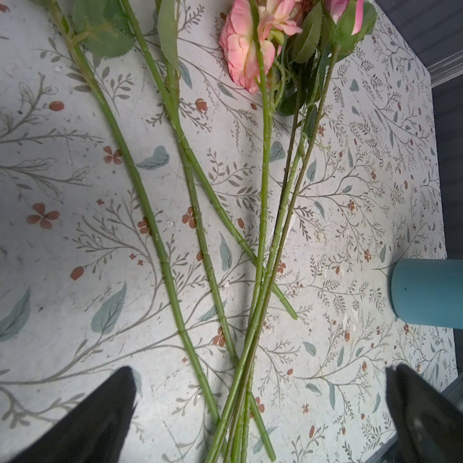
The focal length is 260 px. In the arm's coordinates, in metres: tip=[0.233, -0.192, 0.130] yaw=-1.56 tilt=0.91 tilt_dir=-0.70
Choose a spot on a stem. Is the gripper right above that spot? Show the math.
Stem: at (201, 375)
Spot straight below the gripper: (151, 333)
Error right in the image ≈ 0.038 m
Error up in the image ≈ -0.031 m
Image right, in the arm's axes = (cos(yaw), sin(yaw)) = (cos(-1.56), sin(-1.56)) = (0.011, -1.000)
Image up, in the arm's axes = (-sin(yaw), cos(yaw)) = (1.000, 0.011)
Move = error right × image right + error up × image up = 0.038 × (0.011, -1.000) + (-0.031) × (1.000, 0.011) = (-0.031, -0.038) m
Target = tip + move = (0.233, -0.192) + (-0.031, -0.038) = (0.202, -0.230) m
Distance to move = √((-0.031)² + (-0.038)²) = 0.049 m
Lined up (within 0.02 m)? 0.049 ≥ 0.02, so no
